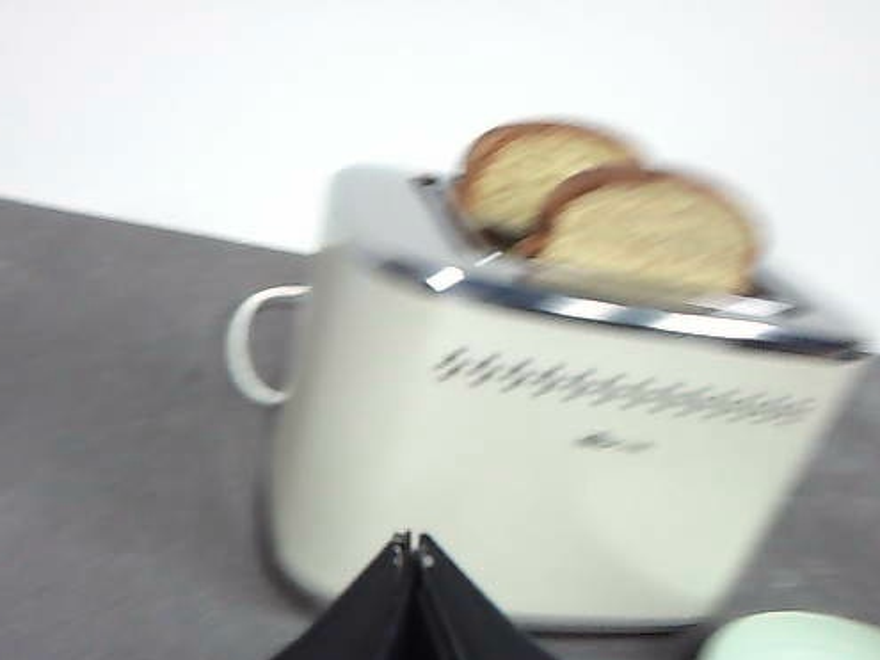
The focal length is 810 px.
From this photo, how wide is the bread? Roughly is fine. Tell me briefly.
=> roughly 45 millimetres
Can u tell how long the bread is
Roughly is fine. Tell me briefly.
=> It's 93 millimetres long.
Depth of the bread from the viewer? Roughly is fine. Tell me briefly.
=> It's 334 millimetres away.
